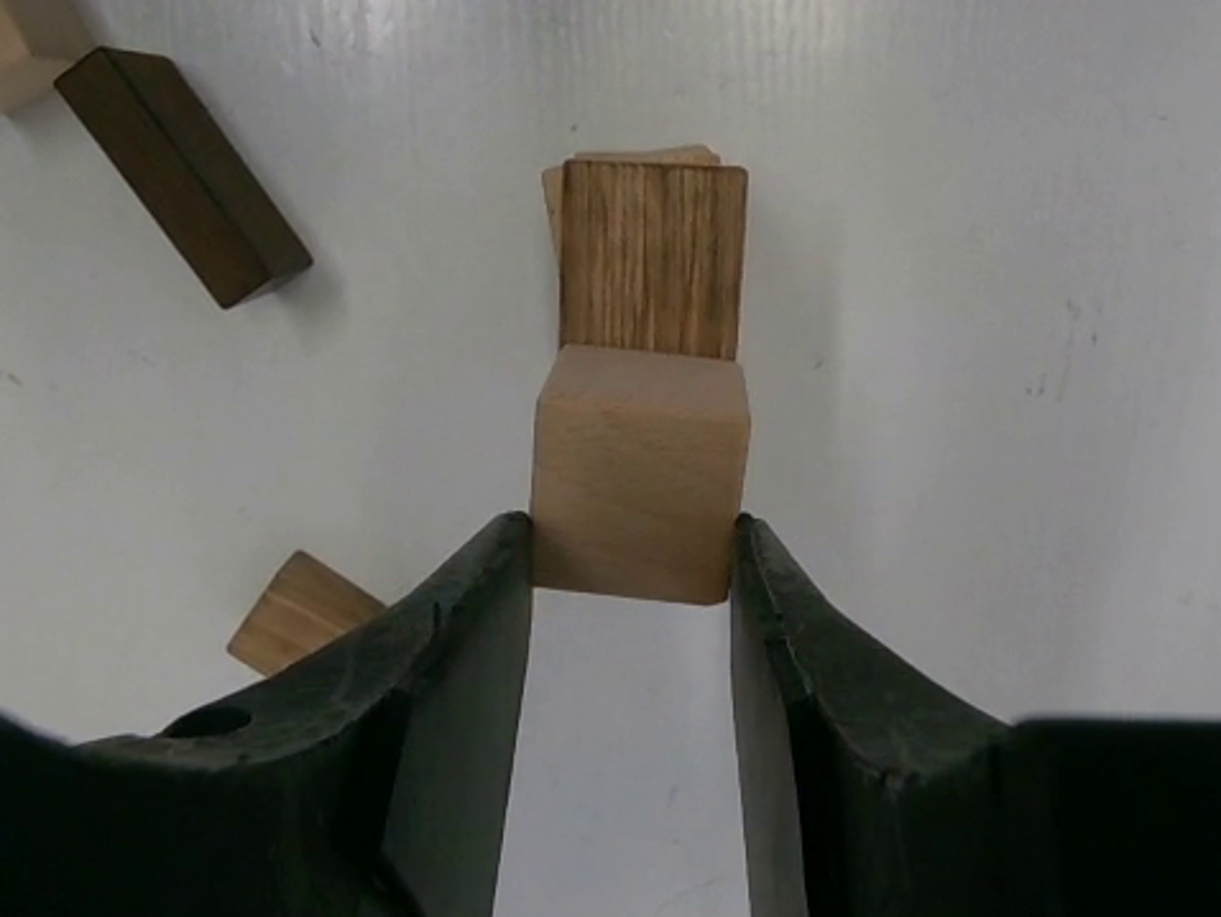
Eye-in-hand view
grip width for the tan cube near [642, 430]	3 cm
length estimate for the dark brown block near [131, 100]	6 cm
true distance the dark brown block near [131, 100] to the tan cube near [642, 430]	15 cm
